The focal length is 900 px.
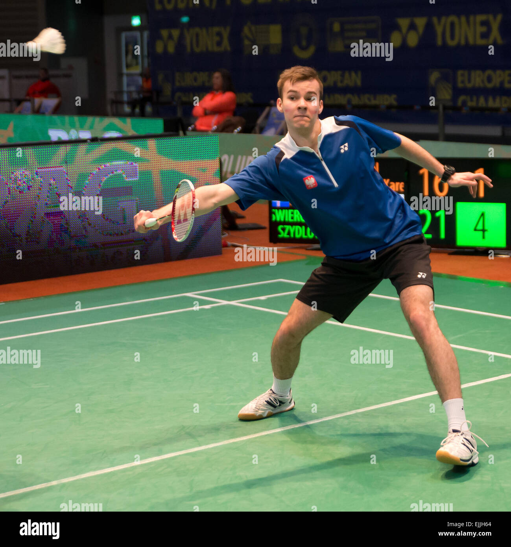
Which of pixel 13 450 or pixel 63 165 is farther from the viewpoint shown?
pixel 63 165

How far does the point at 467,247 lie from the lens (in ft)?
33.0

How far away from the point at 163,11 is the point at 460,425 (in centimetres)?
1883

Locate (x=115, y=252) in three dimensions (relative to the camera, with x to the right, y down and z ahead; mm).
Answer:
(-1558, -233, 9930)

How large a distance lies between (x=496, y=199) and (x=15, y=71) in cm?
1750

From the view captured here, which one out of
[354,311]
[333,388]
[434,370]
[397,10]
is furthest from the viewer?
[397,10]

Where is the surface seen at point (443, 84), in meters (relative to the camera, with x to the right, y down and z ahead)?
(3.46, -3.48, 16.52)

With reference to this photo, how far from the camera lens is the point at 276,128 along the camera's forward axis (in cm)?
1504

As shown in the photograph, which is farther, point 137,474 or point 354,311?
point 354,311

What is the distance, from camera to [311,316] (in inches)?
188

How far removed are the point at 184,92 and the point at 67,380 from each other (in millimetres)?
16117

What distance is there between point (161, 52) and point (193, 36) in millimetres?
1170

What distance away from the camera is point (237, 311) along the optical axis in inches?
308

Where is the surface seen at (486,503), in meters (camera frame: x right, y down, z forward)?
(1.00, 1.00, 3.88)

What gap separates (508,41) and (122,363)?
11.5 m

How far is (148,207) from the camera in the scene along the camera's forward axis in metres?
10.1

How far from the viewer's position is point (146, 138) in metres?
10.2

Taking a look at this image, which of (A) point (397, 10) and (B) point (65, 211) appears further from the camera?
(A) point (397, 10)

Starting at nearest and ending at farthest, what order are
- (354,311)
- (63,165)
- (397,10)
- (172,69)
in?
(354,311), (63,165), (397,10), (172,69)

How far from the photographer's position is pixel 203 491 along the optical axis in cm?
411

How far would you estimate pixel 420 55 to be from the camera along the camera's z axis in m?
16.8

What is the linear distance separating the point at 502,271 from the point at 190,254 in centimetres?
354

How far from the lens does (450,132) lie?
1641 cm
